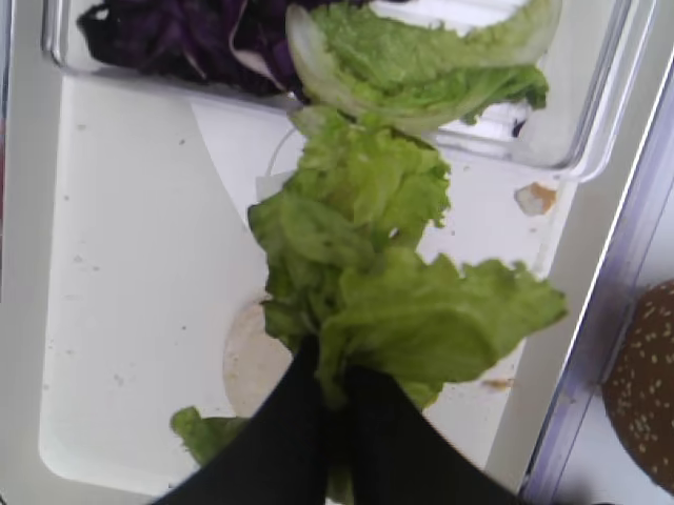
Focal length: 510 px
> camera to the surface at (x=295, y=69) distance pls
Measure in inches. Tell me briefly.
I'd say 7.9 inches.
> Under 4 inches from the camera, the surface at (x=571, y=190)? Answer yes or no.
no
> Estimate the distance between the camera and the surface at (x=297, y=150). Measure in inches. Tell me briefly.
The depth is 9.2 inches.
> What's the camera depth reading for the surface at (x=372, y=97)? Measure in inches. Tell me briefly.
The camera is 7.8 inches from the surface at (x=372, y=97).
